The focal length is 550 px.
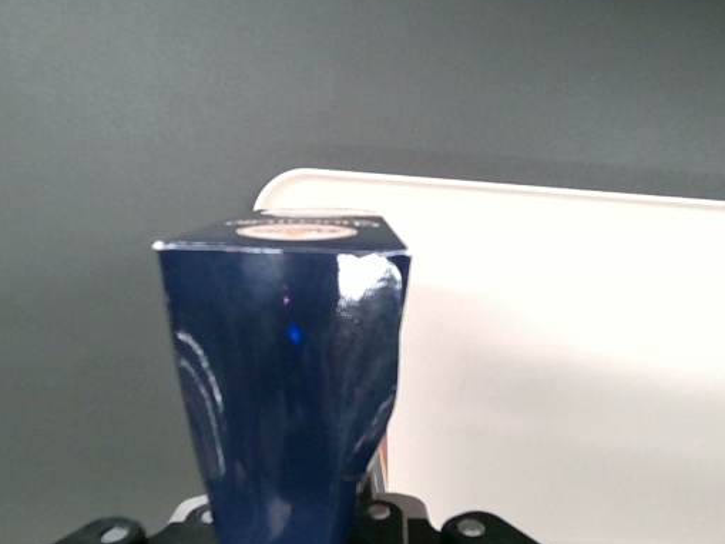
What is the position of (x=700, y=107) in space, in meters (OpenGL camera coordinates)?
(0.206, 0.100, -0.345)

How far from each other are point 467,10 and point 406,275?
0.297 m

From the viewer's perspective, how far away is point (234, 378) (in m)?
0.087

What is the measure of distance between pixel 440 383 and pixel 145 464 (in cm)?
19.7

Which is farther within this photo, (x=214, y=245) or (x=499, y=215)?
(x=499, y=215)

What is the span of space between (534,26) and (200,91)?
20.5cm

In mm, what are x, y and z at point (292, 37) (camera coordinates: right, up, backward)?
(-42, 140, -331)

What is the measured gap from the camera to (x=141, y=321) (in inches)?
13.43

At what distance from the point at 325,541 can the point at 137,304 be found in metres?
0.283

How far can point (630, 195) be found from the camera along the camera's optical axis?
34.5 centimetres

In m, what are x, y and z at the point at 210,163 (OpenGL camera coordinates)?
(-0.093, 0.066, -0.335)

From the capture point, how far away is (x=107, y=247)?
1.104 ft

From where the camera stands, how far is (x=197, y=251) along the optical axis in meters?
0.084

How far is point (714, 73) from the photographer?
34.4 centimetres

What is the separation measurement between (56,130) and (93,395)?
6.53 inches

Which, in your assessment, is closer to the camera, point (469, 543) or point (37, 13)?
point (469, 543)

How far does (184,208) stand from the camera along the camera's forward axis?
336 mm

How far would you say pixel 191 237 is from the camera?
0.293 ft

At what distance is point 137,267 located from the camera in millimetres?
338

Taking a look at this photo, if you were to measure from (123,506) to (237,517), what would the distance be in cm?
31.1
